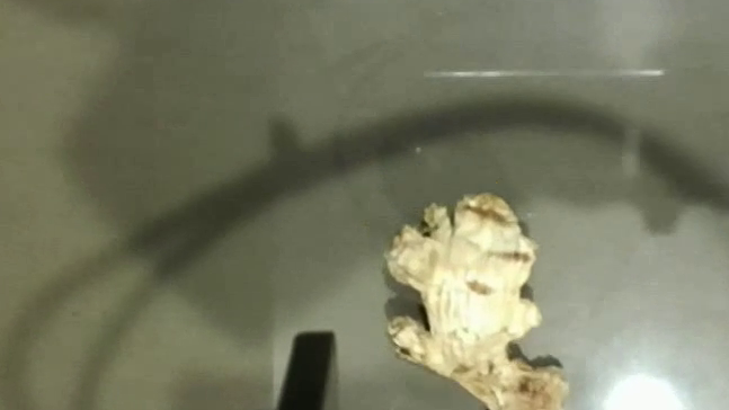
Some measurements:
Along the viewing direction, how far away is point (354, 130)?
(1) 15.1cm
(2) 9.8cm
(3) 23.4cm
3
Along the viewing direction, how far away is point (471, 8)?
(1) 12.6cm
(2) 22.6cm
2
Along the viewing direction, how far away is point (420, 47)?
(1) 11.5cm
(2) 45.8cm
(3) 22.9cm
3
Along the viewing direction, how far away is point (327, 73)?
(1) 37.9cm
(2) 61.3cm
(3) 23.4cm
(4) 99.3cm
3
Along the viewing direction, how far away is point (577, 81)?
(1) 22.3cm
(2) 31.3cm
1
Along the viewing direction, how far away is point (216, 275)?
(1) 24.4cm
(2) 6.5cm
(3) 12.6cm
1
